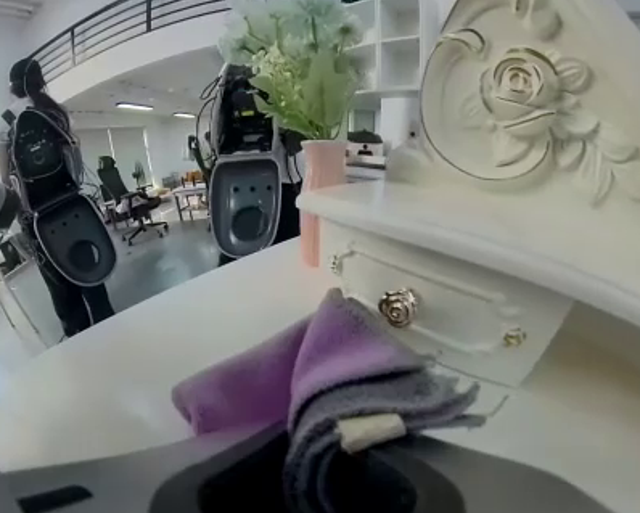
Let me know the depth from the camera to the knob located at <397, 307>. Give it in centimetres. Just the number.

13.3

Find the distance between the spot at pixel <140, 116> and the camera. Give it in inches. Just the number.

147.8

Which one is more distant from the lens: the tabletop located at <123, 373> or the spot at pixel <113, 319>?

spot at pixel <113, 319>

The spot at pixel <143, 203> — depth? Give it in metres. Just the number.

2.736

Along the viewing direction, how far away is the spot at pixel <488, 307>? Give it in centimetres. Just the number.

11.3

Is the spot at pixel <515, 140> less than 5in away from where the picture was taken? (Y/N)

N

